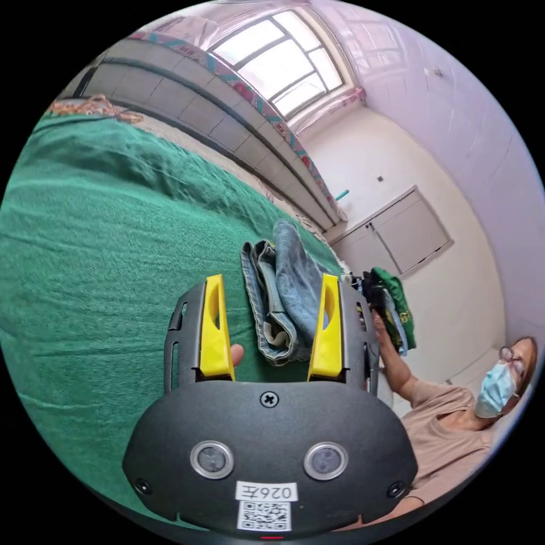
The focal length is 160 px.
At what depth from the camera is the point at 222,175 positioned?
0.626 m

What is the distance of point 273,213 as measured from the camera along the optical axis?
878 millimetres

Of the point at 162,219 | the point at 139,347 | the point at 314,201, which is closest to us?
the point at 139,347

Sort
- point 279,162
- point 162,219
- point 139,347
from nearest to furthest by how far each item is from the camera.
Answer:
point 139,347 → point 162,219 → point 279,162

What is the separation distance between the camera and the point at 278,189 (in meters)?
2.347

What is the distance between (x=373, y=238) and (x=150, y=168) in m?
4.542

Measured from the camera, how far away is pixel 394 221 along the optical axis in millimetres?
3326

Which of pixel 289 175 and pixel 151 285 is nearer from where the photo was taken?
pixel 151 285

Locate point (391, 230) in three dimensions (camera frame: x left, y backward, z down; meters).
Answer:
(-3.033, -3.396, -1.210)

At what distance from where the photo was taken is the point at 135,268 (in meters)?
0.204

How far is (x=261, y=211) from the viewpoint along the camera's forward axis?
2.505 ft

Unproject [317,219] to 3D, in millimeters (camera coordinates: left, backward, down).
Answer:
(-1026, -3661, -1395)

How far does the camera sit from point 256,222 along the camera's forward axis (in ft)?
2.262

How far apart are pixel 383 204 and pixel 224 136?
4053 mm

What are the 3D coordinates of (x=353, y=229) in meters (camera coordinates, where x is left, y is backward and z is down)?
(-2.158, -3.937, -1.286)

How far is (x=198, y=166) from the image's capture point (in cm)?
50.8

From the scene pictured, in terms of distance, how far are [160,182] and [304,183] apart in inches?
101.14

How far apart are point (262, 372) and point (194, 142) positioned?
1148mm

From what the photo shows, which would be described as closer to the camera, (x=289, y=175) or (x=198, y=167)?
(x=198, y=167)

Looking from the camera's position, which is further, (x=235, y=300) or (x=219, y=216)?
(x=219, y=216)

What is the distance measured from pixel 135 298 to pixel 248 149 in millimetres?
2030

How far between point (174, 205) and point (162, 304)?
1.024ft

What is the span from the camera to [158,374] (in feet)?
0.502
